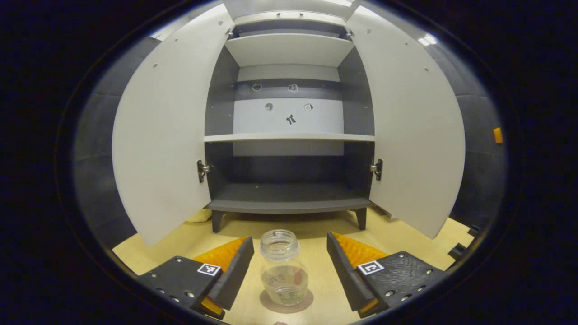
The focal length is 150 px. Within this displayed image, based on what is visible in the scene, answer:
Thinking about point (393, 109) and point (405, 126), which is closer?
point (405, 126)

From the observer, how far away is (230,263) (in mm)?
80

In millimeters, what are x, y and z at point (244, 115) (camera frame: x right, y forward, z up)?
(-203, 611, 259)

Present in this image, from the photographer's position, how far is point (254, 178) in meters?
0.620

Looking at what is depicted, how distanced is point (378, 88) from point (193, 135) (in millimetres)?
511

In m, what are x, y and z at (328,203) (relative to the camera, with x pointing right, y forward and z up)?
(0.114, 0.386, -0.125)

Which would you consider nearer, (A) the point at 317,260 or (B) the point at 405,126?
(B) the point at 405,126

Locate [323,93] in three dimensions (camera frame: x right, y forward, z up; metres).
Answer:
(0.170, 0.600, 0.388)

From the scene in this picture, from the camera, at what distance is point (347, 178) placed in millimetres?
560

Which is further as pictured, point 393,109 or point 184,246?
point 184,246

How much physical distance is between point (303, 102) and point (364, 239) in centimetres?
66.8

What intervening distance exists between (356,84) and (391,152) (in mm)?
343

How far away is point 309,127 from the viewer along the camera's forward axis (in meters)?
0.632

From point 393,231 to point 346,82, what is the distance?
71.6 cm

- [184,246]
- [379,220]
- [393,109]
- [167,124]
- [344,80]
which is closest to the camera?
[167,124]

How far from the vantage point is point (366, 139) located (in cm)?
34.2

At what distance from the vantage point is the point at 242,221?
1.619 ft

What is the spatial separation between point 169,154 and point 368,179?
0.517 metres

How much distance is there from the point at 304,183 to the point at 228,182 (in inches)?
12.37

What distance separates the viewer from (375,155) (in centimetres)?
35.6

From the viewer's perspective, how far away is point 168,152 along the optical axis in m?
0.207

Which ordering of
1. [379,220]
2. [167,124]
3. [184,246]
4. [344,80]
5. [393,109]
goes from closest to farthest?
[167,124] → [393,109] → [184,246] → [379,220] → [344,80]

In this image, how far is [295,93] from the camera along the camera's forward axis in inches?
23.56
